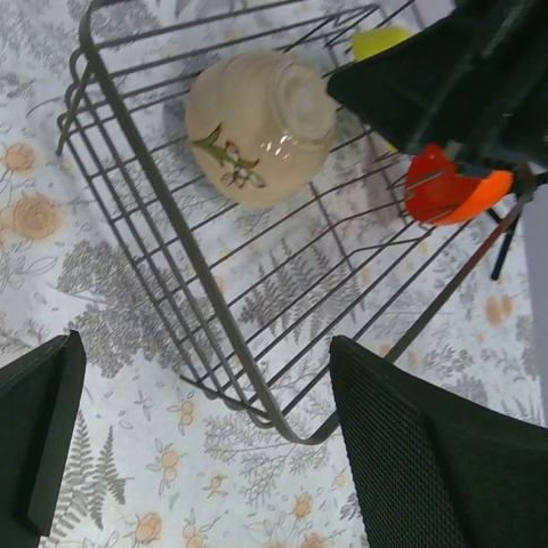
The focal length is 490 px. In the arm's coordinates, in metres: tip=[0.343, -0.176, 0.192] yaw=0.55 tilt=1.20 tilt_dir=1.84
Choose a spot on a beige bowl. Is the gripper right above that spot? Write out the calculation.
Beige bowl: at (259, 117)
Going straight down, the gripper lands at: (30, 367)
Gap right in the picture ~ 0.109 m
Gap up in the picture ~ 0.163 m
Picture right, in the arm's axes = (cos(yaw), sin(yaw)) = (cos(0.55), sin(0.55)) = (0.853, 0.523)
Picture up, in the arm's axes = (-sin(yaw), cos(yaw)) = (-0.523, 0.853)
Move = gap right * picture right + gap up * picture up = 0.109 * (0.853, 0.523) + 0.163 * (-0.523, 0.853) = (0.008, 0.196) m
Target = tip + move = (0.343, -0.176) + (0.008, 0.196) = (0.351, 0.020) m
Length of the move = sqrt(0.008**2 + 0.196**2) = 0.196 m
Lined up (within 0.02 m)? 0.196 >= 0.02, so no
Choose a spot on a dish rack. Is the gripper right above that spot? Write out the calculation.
Dish rack: at (283, 276)
Going straight down, the gripper lands at: (30, 367)
Gap right in the picture ~ 0.204 m
Gap up in the picture ~ 0.085 m
Picture right, in the arm's axes = (cos(yaw), sin(yaw)) = (cos(0.55), sin(0.55)) = (0.853, 0.523)
Picture up, in the arm's axes = (-sin(yaw), cos(yaw)) = (-0.523, 0.853)
Move = gap right * picture right + gap up * picture up = 0.204 * (0.853, 0.523) + 0.085 * (-0.523, 0.853) = (0.130, 0.179) m
Target = tip + move = (0.343, -0.176) + (0.130, 0.179) = (0.473, 0.003) m
Length of the move = sqrt(0.130**2 + 0.179**2) = 0.221 m
Lined up (within 0.02 m)? 0.221 >= 0.02, so no
